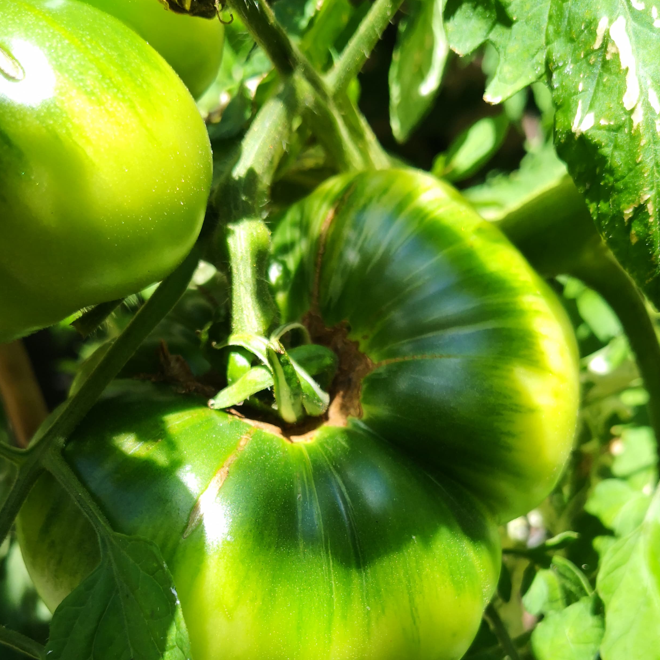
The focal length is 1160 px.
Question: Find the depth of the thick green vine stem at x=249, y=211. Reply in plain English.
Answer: Estimated at 22.0 cm.

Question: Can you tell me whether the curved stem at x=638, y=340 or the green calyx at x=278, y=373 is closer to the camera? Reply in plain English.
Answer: The green calyx is nearer the lens.

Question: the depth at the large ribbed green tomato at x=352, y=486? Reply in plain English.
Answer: About 21.2 cm from the camera.

